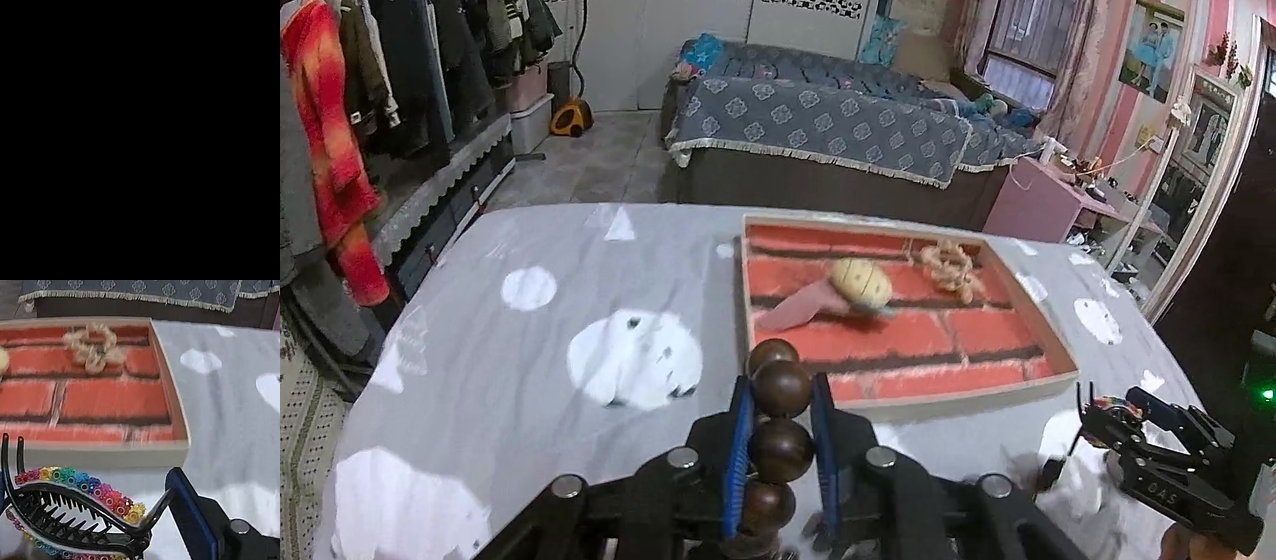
Input: What is the distance between the camera and the cream scrunchie @ (91, 344)?
Output: Looks like 33.5 cm.
Input: From the camera, how far is the shallow tray @ (170, 388)?
Output: Maybe 29.1 cm.
Input: Give me the depth of the spot at (155, 540).
Output: Looks like 19.2 cm.
Input: Is the spot at (92, 511) or is the spot at (45, 460) the farther one from the camera?
Output: It's the spot at (45, 460).
Input: Which sits closer to the camera, the spot at (269, 306) or the spot at (65, 284), in this frame?
Output: Should be the spot at (65, 284).
